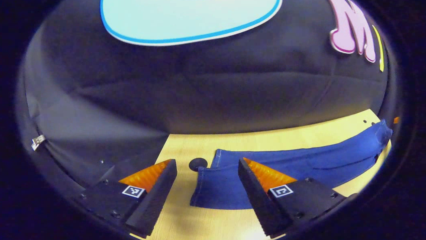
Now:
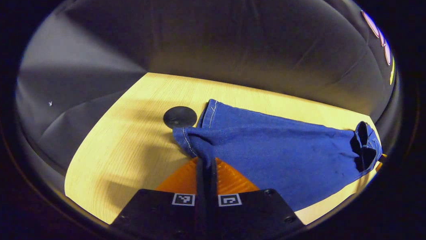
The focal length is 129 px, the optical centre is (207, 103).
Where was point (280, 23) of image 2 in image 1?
[242, 101]
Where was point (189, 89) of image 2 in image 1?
[201, 143]
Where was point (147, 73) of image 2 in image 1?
[169, 135]
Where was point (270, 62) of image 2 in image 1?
[247, 120]
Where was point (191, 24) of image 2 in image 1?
[189, 112]
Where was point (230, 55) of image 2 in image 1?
[219, 122]
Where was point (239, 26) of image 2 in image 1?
[217, 109]
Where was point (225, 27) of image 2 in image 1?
[209, 111]
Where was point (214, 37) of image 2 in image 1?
[205, 116]
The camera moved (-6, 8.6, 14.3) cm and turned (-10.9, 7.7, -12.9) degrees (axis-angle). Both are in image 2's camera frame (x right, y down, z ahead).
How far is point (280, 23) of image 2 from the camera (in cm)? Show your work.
In image 1: (242, 101)
Lens distortion: too large to triangulate
Depth by eye: about 13.0 cm
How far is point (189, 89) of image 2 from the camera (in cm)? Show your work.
In image 1: (201, 143)
Lens distortion: too large to triangulate
Depth by eye: about 25.2 cm
